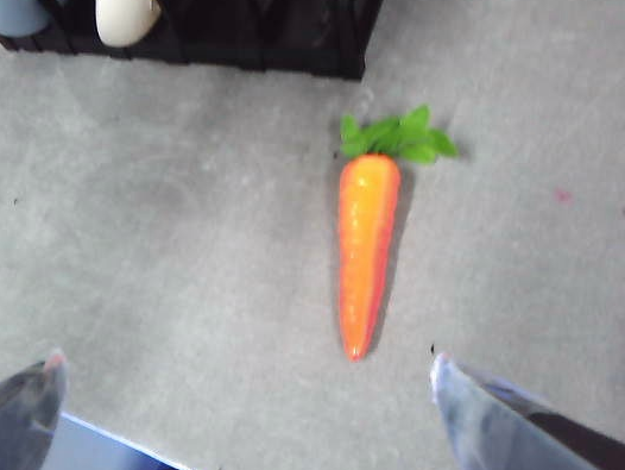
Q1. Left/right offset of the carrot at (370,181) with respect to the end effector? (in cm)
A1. right by 7.9

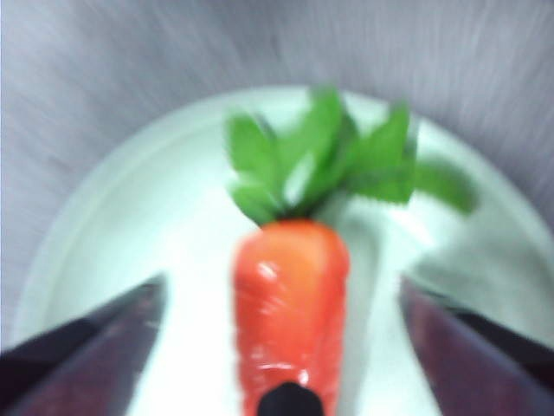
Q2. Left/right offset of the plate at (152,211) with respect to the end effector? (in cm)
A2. left by 6.0

